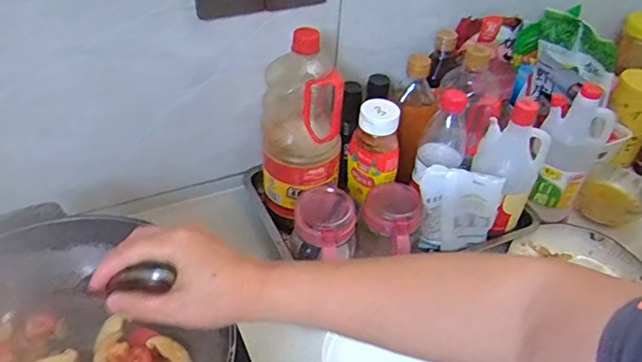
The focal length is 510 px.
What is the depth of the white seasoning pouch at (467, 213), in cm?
69.0
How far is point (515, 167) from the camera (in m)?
0.677
